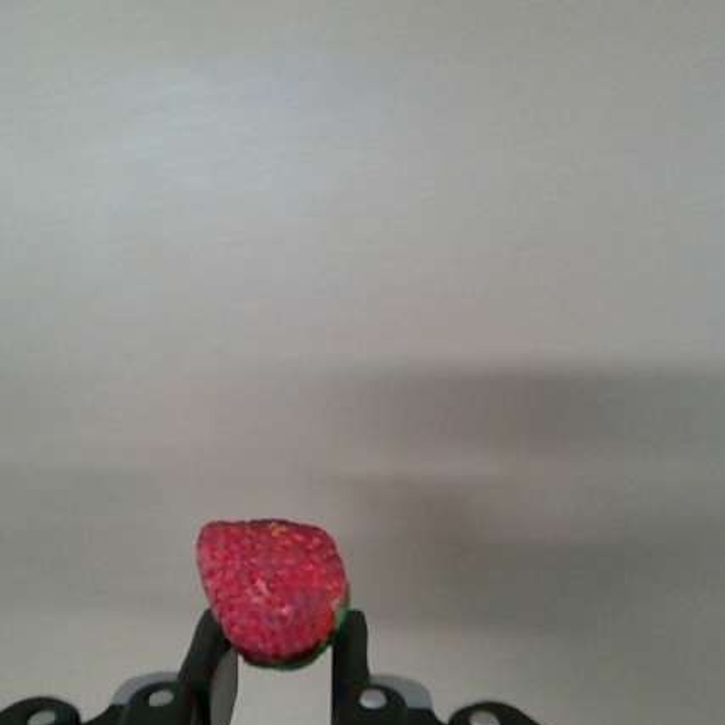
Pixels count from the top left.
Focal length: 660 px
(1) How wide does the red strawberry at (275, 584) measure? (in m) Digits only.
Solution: 0.030
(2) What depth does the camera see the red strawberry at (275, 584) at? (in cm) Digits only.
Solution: 13.7
